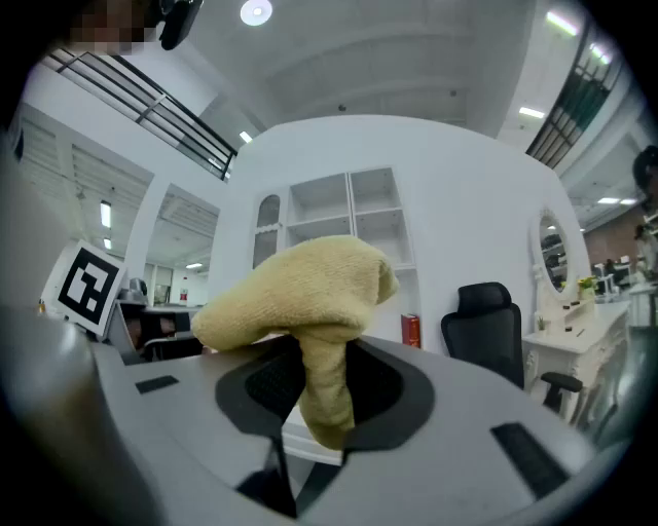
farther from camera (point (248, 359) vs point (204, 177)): Point (204, 177)
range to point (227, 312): 67 mm
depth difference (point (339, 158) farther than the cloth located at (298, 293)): 1195 mm
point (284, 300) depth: 64 mm
